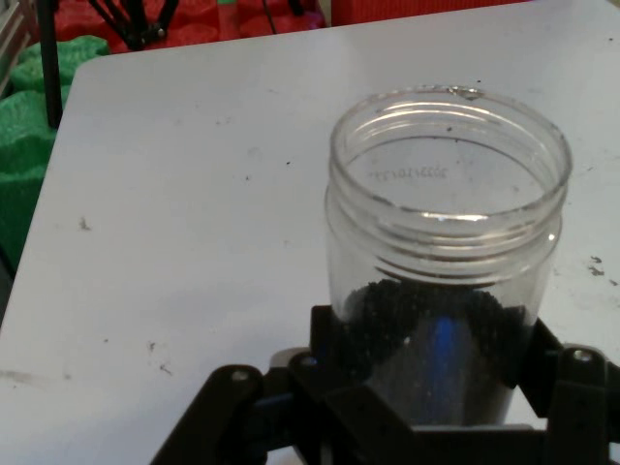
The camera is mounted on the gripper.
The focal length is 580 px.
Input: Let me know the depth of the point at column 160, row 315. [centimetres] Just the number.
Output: 35.6
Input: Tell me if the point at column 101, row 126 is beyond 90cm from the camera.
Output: no
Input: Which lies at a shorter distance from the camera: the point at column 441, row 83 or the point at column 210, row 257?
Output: point at column 210, row 257
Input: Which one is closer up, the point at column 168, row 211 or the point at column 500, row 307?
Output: point at column 500, row 307
